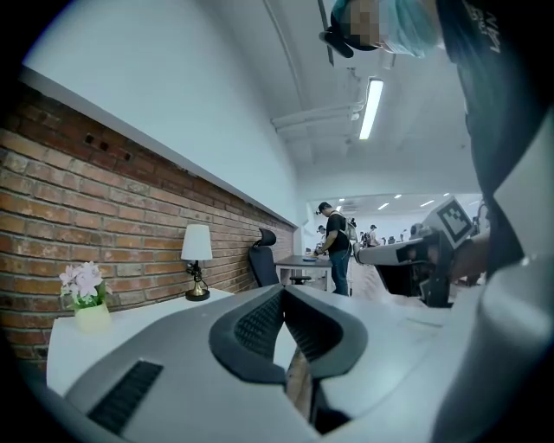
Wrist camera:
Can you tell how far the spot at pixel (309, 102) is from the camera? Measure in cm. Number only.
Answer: 167
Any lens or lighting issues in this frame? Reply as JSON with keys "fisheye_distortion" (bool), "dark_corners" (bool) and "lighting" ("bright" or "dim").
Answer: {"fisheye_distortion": true, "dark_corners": true, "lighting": "bright"}
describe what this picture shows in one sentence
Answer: A fisheye wrist-camera view over a gripper in a bright room, with a brick wall, a white table holding a lamp and potted flowers on the left, and several people in the background.
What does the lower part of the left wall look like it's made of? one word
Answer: Brick
